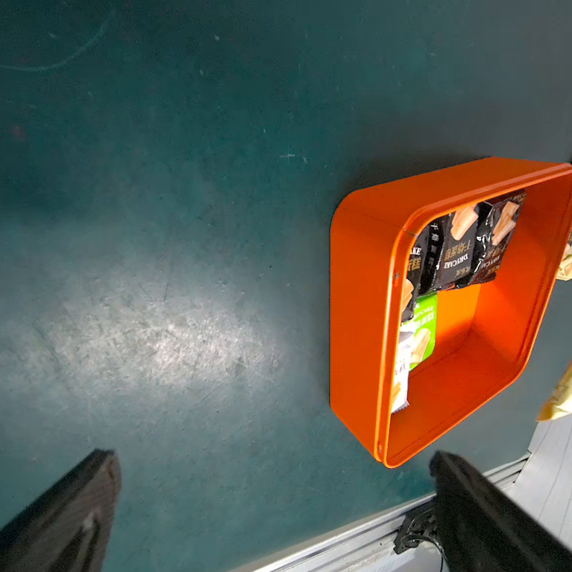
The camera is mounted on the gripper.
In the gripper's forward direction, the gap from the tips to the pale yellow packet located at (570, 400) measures 8.8 cm.
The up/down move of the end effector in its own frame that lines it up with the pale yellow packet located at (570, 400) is 6.0 cm down.
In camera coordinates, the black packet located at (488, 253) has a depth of 24.9 cm.
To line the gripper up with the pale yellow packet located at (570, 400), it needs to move 17.9 cm right.
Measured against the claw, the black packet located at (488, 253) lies right.
